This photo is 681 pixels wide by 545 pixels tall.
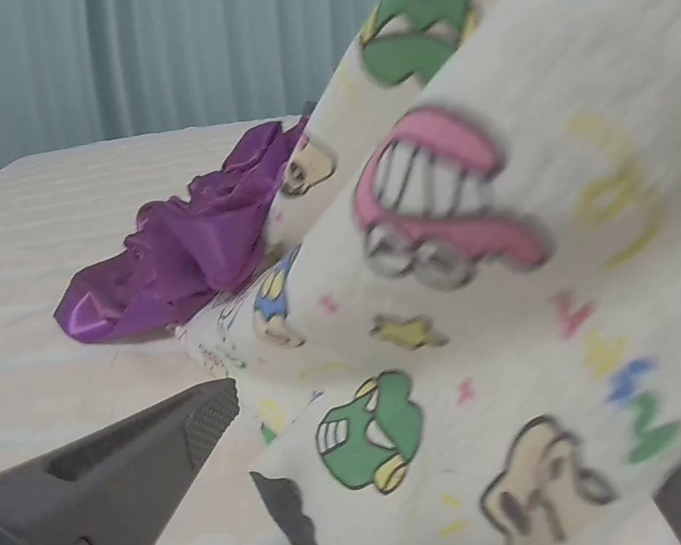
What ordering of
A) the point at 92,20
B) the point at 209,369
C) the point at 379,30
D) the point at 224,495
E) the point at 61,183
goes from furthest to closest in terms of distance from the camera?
the point at 92,20, the point at 61,183, the point at 209,369, the point at 224,495, the point at 379,30

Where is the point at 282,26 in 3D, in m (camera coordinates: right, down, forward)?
(-0.241, -0.862, 1.189)

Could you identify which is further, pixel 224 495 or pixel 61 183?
pixel 61 183

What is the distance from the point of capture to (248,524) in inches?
5.86

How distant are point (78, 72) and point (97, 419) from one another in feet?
4.610

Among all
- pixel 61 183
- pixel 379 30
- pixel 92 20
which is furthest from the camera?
pixel 92 20

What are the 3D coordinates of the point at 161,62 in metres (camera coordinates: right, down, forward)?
(-0.654, -0.689, 1.157)

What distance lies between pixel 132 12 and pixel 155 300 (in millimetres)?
1297

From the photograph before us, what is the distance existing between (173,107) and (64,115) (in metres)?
0.410

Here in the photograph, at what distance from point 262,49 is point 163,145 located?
0.609 m

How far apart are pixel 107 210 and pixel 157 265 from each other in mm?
303

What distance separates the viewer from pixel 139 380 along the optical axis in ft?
0.749

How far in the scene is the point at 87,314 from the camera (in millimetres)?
282

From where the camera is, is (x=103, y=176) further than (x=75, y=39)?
No

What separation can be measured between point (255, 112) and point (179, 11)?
449 mm

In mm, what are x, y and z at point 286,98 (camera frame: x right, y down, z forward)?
(-219, -635, 1332)

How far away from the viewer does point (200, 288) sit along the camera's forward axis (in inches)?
10.58

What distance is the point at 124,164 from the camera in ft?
2.473

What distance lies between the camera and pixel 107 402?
218 mm

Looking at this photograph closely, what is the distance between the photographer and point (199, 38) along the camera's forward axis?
1146 mm

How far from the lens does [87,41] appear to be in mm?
1056

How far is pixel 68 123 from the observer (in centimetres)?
118.0
